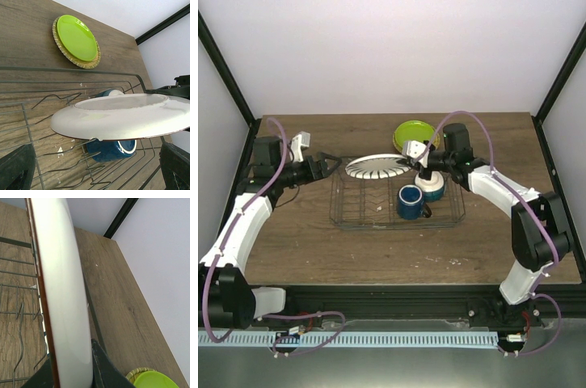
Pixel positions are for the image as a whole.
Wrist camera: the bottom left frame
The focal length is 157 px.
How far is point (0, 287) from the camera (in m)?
0.32
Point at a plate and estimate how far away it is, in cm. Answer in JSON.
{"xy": [63, 296], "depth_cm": 5.2}
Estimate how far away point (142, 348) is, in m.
0.39
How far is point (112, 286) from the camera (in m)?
0.49
